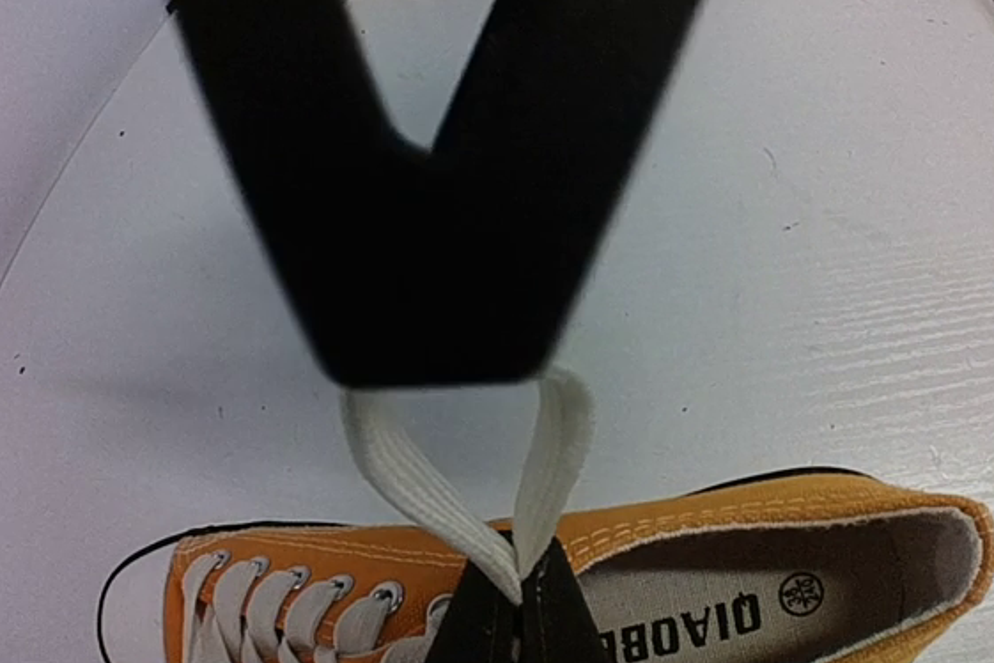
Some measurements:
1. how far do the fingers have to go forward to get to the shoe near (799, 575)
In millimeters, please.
13
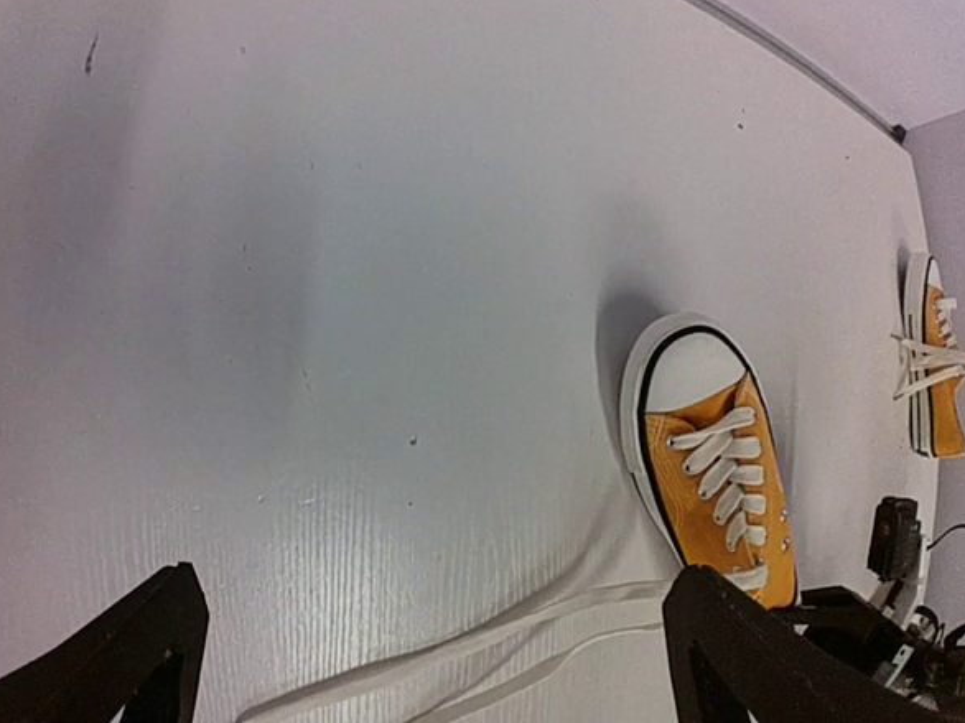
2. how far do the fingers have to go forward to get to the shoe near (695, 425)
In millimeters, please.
185
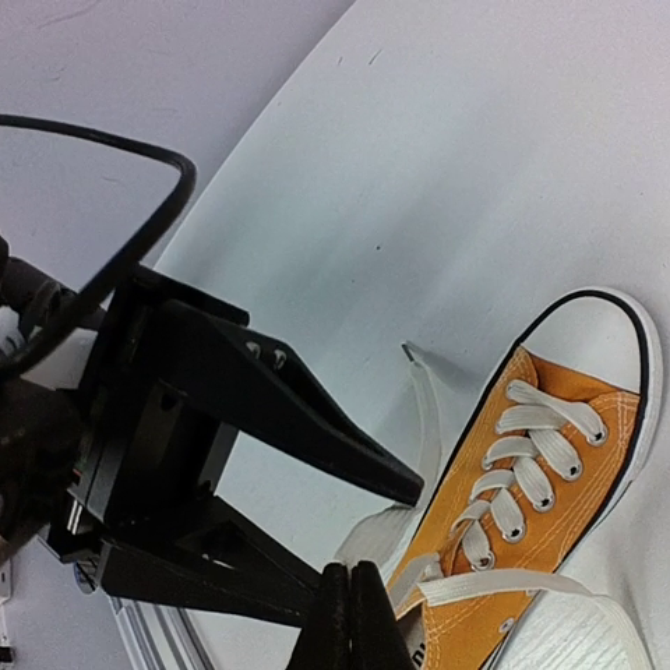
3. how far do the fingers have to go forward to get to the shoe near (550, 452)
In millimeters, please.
75
